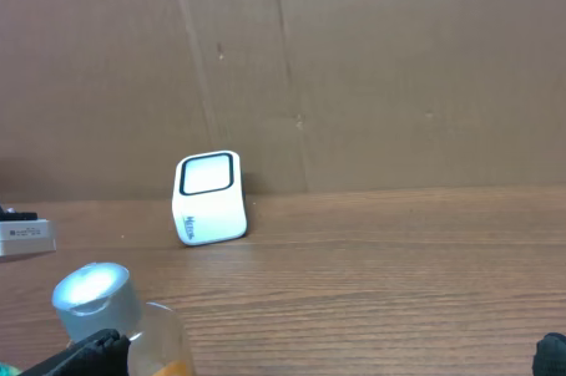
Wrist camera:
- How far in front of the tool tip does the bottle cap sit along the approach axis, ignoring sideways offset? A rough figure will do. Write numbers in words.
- Seventy-four millimetres
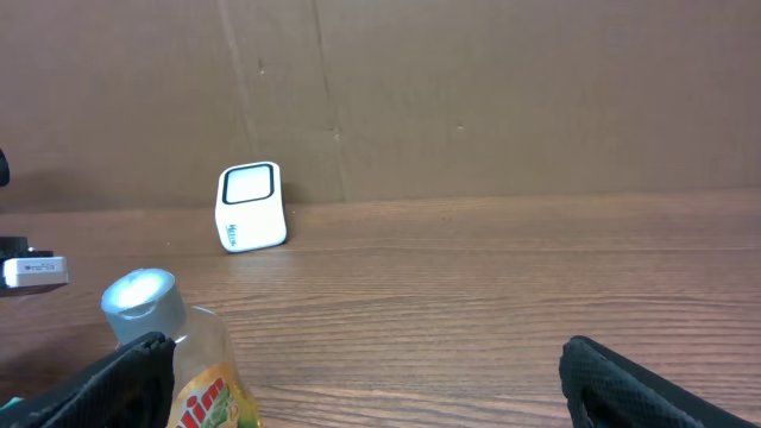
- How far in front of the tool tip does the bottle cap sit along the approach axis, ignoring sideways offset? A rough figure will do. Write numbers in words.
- Seventy-five millimetres
